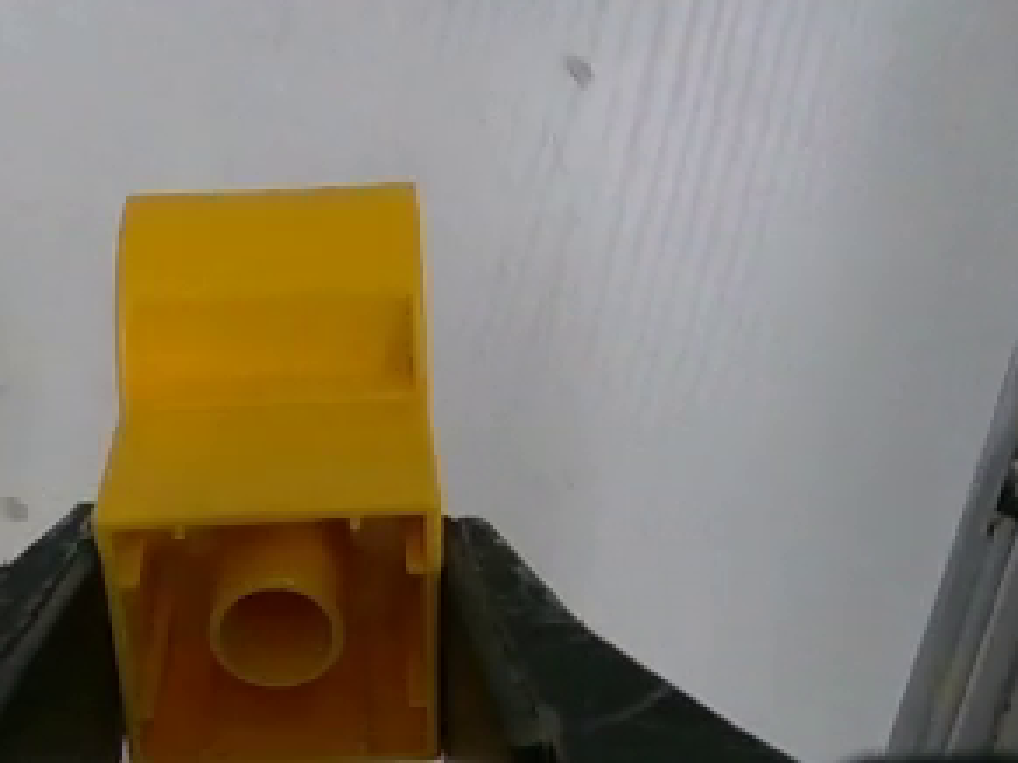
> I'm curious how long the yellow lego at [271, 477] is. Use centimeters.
Around 5.9 centimeters long.
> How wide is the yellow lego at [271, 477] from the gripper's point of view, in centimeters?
It measures about 3.1 centimeters.
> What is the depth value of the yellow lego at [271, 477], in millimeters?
Its depth is about 129 millimeters.
